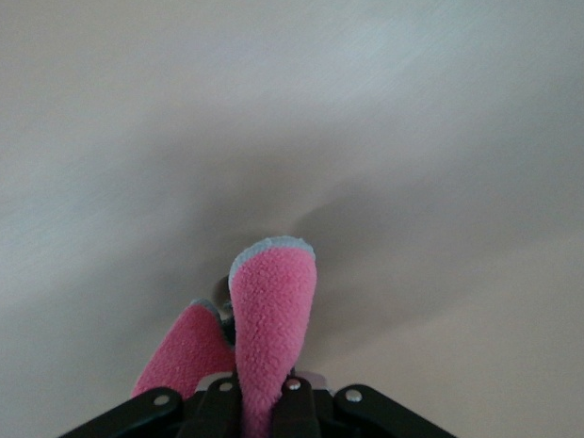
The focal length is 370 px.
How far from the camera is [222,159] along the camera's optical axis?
0.190m

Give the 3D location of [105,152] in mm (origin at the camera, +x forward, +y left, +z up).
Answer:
(190, 97, 35)

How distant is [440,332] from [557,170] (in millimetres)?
109

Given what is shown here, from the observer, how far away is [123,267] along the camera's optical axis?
0.679ft

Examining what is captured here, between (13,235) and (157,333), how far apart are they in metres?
0.097

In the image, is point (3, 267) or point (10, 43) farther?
point (3, 267)

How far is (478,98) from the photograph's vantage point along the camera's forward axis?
18.1cm

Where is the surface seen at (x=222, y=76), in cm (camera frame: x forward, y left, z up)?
(18.0, 3.4, 7.0)

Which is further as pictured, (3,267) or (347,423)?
(3,267)

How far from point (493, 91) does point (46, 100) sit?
224mm

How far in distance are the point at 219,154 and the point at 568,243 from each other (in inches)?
7.73

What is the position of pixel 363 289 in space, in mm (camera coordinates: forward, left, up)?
(208, -41, -40)

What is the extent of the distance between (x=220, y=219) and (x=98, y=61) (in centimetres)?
9.8

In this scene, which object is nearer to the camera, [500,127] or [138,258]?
[500,127]

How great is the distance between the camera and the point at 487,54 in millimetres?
175

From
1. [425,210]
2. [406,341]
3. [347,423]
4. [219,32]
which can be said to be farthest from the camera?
[406,341]

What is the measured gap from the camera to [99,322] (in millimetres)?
216

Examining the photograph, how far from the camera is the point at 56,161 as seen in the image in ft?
0.630

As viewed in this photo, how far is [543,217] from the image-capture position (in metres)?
0.195

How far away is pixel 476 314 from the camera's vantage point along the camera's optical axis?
211 millimetres

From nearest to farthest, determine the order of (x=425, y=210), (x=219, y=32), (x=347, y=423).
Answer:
1. (x=347, y=423)
2. (x=219, y=32)
3. (x=425, y=210)

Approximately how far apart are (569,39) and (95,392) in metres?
0.329

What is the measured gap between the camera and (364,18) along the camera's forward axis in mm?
172
